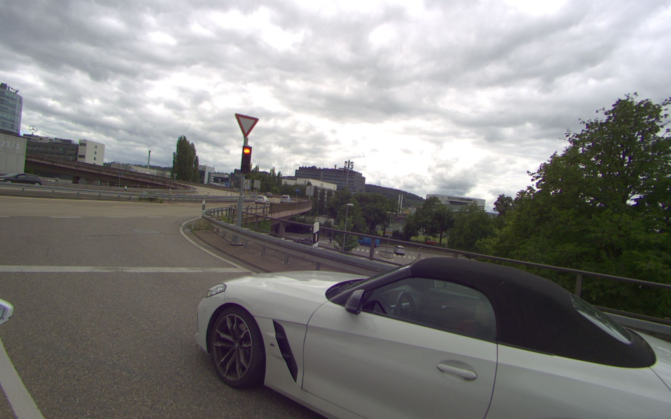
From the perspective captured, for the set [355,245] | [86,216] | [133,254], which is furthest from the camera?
[355,245]

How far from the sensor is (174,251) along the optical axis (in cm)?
949

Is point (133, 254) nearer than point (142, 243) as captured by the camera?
Yes

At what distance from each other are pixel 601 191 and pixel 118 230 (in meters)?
19.3

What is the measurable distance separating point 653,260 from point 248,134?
14161mm

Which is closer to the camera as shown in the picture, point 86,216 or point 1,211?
point 1,211

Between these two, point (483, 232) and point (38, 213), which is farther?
point (483, 232)

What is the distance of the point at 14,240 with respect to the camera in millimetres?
7955

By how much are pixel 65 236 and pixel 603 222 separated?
58.3 feet

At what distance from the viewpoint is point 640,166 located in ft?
48.7

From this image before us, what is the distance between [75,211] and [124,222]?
4.63m

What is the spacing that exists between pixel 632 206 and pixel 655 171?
199cm

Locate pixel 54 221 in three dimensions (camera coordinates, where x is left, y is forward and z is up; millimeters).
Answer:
(10424, 12717, -76)

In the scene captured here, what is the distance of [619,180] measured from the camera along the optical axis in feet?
46.1

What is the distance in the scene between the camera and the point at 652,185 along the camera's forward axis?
1323cm

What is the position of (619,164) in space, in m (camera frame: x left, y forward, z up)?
(-13.48, 16.45, 2.48)

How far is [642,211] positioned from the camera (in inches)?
584

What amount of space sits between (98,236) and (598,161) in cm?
1881

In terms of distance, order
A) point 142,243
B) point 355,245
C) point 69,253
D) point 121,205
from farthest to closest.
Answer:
point 355,245 → point 121,205 → point 142,243 → point 69,253

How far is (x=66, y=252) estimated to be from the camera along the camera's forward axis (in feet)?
24.5

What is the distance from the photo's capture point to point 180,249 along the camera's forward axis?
33.1 ft

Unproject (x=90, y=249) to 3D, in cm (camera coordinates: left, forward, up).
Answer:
(585, 819, -69)

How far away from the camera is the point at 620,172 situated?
563 inches
